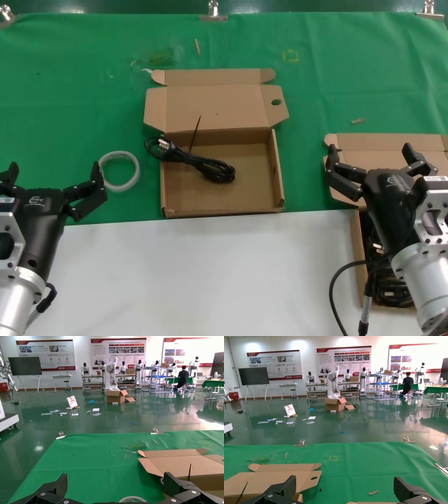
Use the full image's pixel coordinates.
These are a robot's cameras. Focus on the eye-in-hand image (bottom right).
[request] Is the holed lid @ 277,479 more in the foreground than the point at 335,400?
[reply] yes
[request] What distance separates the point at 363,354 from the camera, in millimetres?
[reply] 6833
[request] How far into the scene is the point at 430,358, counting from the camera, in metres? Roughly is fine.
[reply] 6.54
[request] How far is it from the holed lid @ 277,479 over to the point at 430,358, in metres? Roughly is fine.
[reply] 8.34
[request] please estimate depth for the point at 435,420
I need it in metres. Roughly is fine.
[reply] 3.83
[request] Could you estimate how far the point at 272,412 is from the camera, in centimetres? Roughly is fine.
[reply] 491
